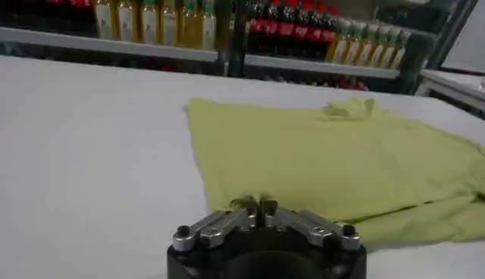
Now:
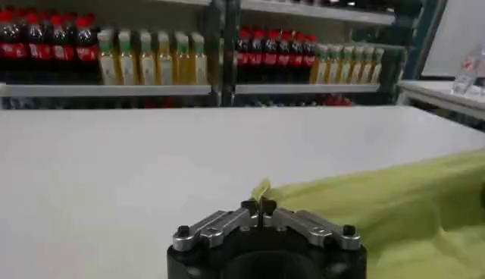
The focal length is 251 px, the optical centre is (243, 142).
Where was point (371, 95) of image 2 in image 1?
[388, 82]
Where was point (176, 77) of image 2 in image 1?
[181, 38]
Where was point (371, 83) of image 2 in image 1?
[391, 69]
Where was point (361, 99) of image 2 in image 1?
[375, 86]
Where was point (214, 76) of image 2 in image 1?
[222, 42]
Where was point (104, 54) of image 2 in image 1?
[100, 1]
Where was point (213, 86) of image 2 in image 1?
[220, 53]
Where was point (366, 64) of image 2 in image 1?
[389, 47]
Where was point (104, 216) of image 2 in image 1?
[63, 204]
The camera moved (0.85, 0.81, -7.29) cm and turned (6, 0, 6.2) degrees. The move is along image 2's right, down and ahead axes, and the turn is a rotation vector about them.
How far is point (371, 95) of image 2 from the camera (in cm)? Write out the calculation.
Match in image 1: (388, 82)
Lens distortion: small
With the camera's turn undone = (388, 82) rotated by (-6, 0, -6.2) degrees = (379, 94)
Disparity in x = 379 - 371 = 8 px, too small to triangulate
Depth by eye ≈ 151.2 cm
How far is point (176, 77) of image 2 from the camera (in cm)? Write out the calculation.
Match in image 1: (181, 38)
Lens distortion: small
With the camera's turn undone = (181, 38) rotated by (-6, 0, -6.2) degrees = (174, 75)
Disparity in x = 174 - 176 = -2 px, too small to triangulate
Depth by eye ≈ 108.2 cm
